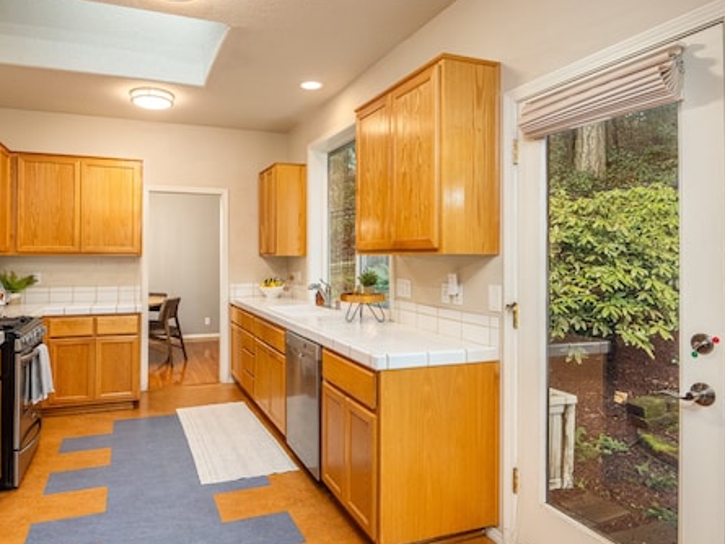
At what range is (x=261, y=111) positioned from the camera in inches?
178

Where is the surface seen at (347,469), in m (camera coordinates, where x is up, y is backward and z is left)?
(-0.97, -2.48, 0.09)

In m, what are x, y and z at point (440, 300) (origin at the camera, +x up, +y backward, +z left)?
(-0.16, -2.89, -0.43)

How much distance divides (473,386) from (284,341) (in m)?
1.45

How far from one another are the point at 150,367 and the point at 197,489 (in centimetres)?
340

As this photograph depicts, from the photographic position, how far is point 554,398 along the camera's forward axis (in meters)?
2.25

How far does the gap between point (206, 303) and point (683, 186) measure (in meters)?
6.99

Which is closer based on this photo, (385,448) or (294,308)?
(385,448)

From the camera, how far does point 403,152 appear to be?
2589 millimetres

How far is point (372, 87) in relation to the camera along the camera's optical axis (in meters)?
3.55

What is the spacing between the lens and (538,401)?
2284 millimetres

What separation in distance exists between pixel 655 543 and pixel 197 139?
4.74m

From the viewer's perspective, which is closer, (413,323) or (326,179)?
(413,323)

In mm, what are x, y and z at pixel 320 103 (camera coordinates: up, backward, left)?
(1538, -4393, 398)

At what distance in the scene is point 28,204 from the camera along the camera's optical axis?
403 centimetres

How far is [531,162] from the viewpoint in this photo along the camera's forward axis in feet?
7.46

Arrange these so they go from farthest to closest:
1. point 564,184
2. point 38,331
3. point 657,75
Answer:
point 38,331 > point 564,184 > point 657,75

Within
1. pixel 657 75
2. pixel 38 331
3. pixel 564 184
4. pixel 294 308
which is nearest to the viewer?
pixel 657 75

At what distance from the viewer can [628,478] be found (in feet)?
6.48

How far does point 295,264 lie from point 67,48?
2.82 meters

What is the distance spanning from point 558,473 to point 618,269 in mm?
914

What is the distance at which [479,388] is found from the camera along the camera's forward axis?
2429 mm
